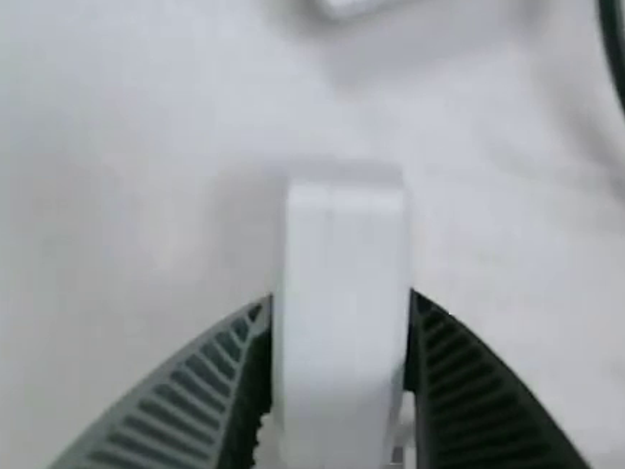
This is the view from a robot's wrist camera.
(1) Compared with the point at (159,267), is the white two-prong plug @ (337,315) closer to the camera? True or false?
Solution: true
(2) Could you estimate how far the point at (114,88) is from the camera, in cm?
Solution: It's roughly 12.8 cm from the lens.
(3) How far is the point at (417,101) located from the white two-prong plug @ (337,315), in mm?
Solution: I'd say 41 mm.
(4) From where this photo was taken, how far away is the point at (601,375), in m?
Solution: Maybe 0.124 m.
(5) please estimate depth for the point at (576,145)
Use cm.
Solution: I'd estimate 11.4 cm.
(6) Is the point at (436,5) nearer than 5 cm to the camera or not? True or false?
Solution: false
